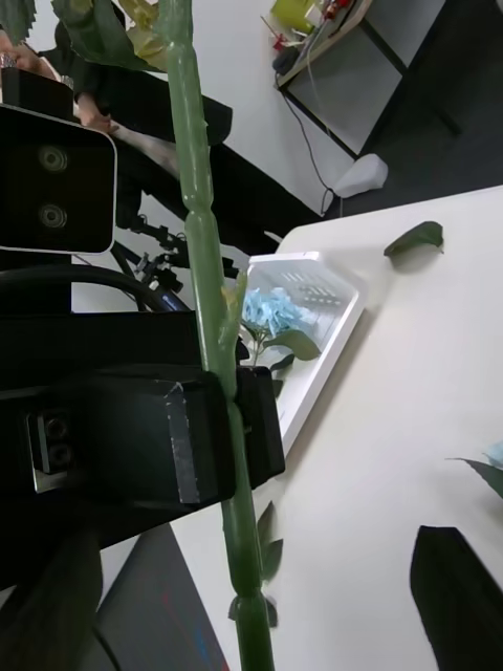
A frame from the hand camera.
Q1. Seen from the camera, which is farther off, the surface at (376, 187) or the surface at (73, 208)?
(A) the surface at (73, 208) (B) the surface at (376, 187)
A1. (B)

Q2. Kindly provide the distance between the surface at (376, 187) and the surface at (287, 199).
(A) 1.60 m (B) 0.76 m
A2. (B)

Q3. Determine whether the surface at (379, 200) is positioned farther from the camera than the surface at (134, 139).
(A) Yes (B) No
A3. (A)

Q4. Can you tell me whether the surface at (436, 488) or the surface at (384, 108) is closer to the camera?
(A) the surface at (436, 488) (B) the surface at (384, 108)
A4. (A)

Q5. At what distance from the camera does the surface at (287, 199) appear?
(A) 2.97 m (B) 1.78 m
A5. (B)

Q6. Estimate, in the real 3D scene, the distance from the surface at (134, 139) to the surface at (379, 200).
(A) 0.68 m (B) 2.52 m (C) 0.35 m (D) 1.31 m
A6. (D)

